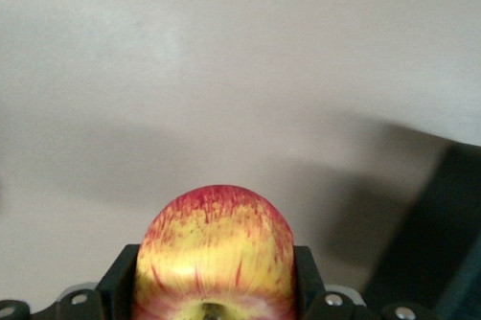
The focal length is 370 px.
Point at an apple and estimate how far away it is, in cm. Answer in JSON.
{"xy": [214, 298], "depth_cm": 12.6}
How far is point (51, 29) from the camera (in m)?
0.303
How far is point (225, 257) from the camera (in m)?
0.127
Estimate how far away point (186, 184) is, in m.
0.316
